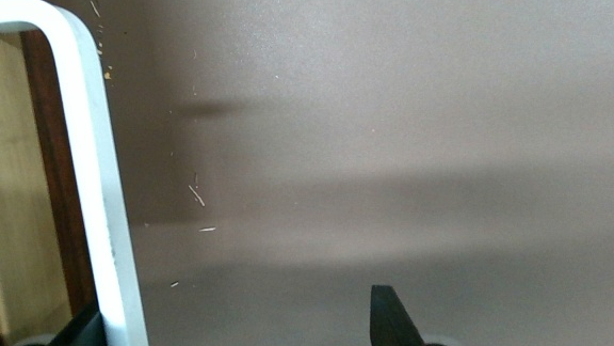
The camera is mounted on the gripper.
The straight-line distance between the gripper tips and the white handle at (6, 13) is 129 mm.
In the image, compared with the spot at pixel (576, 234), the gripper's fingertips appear lower.
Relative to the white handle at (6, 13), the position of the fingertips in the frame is lower.
